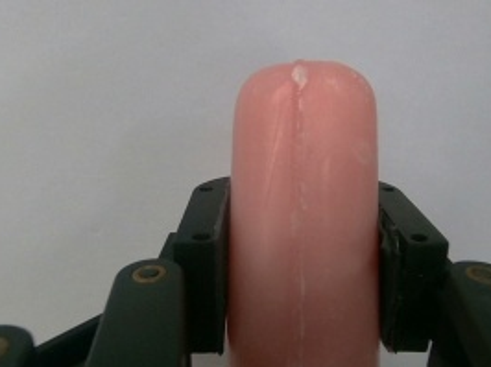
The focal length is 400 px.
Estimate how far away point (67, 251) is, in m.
0.124
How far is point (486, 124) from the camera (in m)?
0.136
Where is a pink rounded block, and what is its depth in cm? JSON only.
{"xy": [303, 235], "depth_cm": 8.1}
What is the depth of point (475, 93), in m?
0.137
